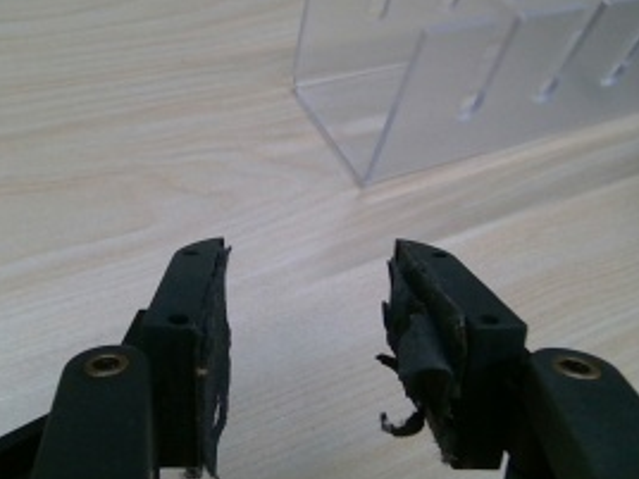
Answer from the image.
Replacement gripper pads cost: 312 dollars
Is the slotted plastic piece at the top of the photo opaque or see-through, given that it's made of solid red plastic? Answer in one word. See-through
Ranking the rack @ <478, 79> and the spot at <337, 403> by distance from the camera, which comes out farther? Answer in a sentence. The rack @ <478, 79> sits farther back.
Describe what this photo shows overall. Two gripper fingers with worn, torn padding reach in from the bottom of the photo over a surface with a wood-grain look. Beyond them, at the upper right, stands a clear plastic piece with slots cut into its sides. Nothing is held between the fingers.
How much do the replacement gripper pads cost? The replacement gripper pads cost 312 dollars.
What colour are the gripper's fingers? The gripper's fingers are black.
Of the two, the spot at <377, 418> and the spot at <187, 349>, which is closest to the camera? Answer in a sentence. The spot at <187, 349> sits closer.
